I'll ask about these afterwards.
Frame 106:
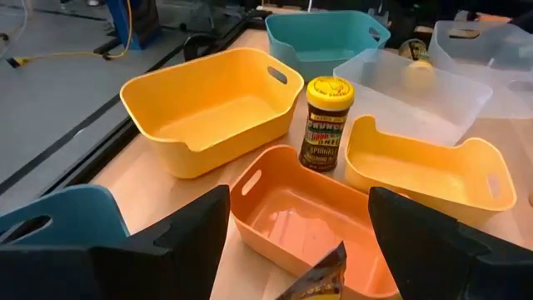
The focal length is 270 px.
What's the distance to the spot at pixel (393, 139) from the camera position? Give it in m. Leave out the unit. 0.337
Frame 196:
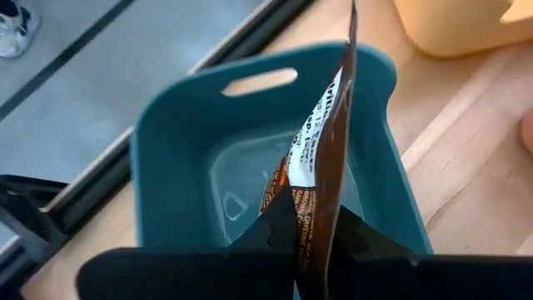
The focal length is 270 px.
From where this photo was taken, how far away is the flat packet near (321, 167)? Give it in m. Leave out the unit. 0.073
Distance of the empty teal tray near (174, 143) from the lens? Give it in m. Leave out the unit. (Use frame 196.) 0.174
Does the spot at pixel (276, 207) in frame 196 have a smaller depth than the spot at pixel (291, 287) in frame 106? Yep.
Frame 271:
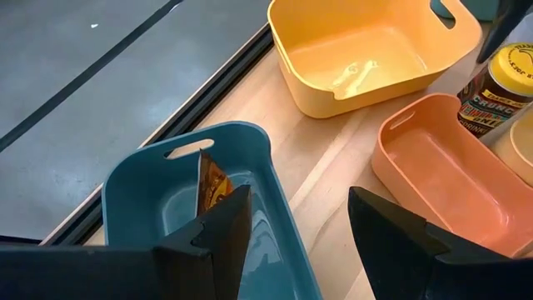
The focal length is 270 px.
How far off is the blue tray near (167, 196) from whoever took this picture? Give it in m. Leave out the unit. 0.289
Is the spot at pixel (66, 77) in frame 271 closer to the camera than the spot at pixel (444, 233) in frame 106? Nope.
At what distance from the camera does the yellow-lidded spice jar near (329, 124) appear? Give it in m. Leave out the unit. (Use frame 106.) 0.286
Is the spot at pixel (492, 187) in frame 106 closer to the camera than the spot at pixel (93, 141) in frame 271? Yep.
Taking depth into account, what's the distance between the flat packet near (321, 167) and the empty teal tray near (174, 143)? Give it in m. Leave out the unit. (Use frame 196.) 0.126
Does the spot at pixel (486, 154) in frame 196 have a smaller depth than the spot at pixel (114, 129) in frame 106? Yep.
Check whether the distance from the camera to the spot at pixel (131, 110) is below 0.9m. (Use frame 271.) Nope.
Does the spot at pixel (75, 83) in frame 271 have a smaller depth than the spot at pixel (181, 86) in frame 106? Nope.
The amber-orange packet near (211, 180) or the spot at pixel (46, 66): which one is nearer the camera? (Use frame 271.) amber-orange packet near (211, 180)
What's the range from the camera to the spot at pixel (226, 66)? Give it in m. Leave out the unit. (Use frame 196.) 0.148
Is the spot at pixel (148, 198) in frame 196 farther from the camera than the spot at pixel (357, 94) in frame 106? Nope.
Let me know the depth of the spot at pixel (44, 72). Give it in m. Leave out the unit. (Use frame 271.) 1.518
